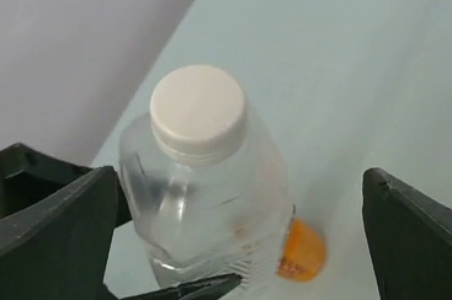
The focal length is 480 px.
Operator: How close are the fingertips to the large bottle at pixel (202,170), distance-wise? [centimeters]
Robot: It's 6.3 centimeters.
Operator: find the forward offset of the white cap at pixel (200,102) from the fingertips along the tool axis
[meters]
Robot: 0.049 meters ahead.
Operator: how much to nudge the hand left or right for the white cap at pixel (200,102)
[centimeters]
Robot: 1.6 centimeters to the left to line up with the white cap at pixel (200,102).
